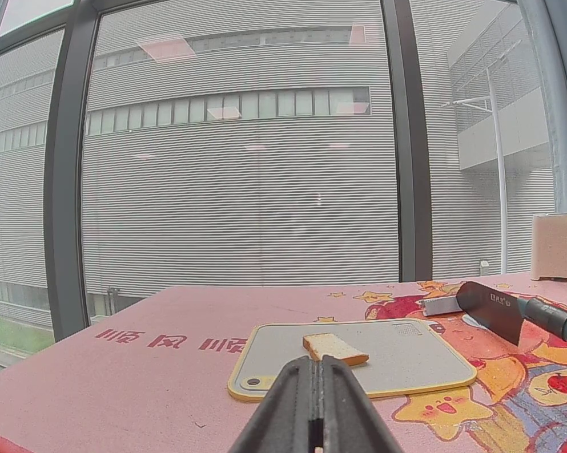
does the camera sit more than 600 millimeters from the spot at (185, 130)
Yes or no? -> yes
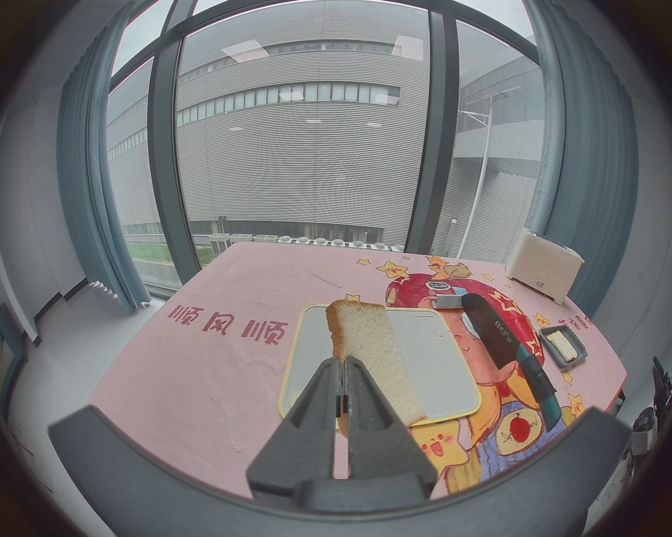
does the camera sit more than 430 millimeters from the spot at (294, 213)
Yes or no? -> yes
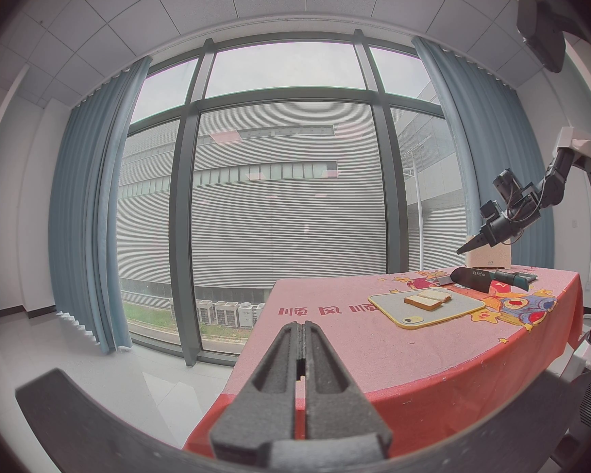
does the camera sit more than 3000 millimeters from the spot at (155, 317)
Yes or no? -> no
